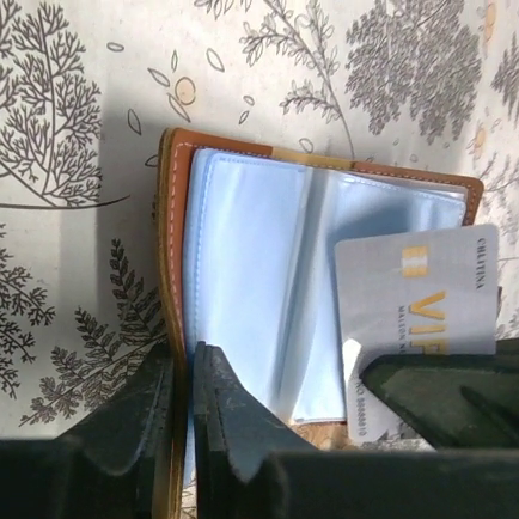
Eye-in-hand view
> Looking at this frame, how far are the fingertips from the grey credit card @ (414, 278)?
90 millimeters
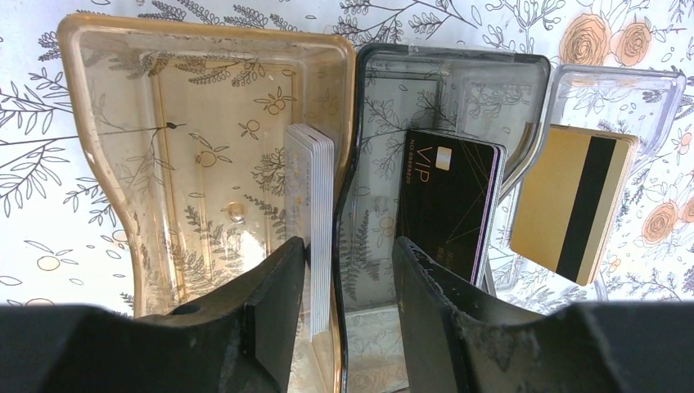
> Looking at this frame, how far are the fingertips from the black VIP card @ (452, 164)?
64 millimeters
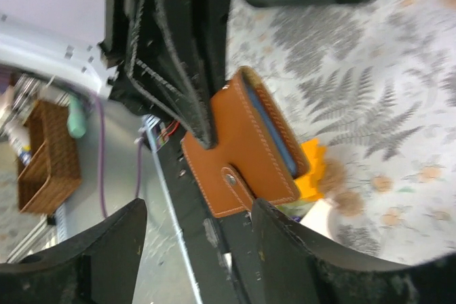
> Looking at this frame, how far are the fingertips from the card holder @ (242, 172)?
58 millimeters
